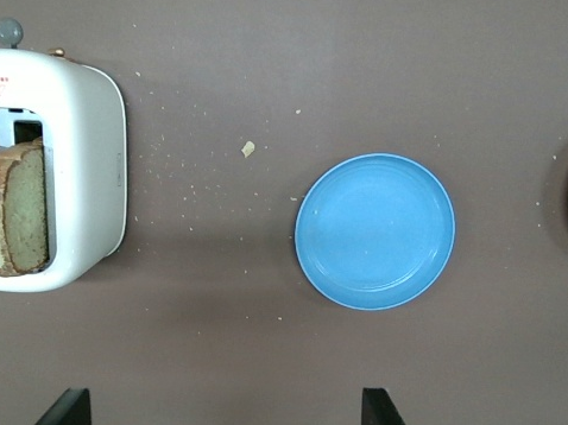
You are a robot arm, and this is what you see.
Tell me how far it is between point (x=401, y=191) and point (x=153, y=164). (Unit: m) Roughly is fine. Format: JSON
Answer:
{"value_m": 0.31}
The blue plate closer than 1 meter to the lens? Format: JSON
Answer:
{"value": true}
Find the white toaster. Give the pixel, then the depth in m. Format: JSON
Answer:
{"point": [86, 172], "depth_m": 0.42}
